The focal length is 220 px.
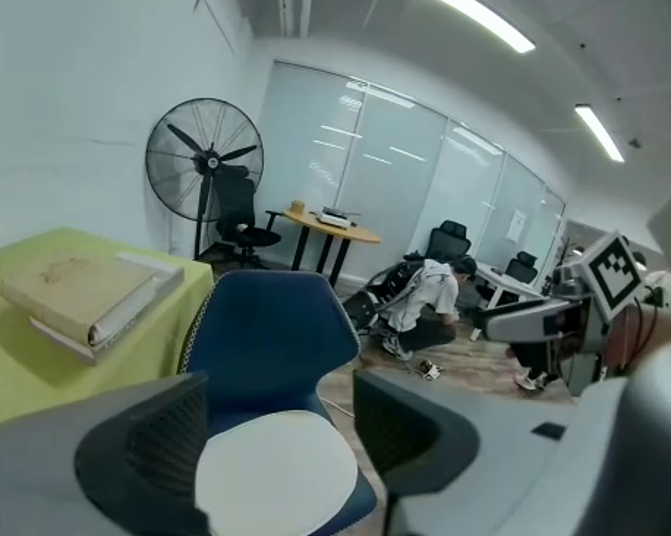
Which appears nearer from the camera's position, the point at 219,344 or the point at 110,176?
the point at 219,344

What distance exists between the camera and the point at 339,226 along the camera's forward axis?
80.45 inches

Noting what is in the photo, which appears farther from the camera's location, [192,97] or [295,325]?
[192,97]

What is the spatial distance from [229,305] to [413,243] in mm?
3039

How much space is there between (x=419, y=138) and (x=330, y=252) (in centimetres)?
190.8

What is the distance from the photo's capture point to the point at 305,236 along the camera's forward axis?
7.387ft

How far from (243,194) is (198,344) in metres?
2.31

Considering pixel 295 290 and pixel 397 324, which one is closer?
pixel 295 290

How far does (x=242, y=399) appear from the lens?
510 mm

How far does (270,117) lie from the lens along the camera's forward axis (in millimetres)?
2259

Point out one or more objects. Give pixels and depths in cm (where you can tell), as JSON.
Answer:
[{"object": "chair", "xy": [261, 341], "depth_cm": 49.0}, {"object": "cushion", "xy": [276, 479]}]

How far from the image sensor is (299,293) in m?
0.55

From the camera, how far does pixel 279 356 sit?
52.9 cm

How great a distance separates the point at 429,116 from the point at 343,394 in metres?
3.24

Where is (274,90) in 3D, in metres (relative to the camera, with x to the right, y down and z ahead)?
(-0.630, -2.155, 2.140)

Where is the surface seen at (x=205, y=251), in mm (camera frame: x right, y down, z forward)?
(-1537, -200, 2330)

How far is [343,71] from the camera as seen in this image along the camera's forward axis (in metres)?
2.18

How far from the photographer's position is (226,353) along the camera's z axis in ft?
1.42
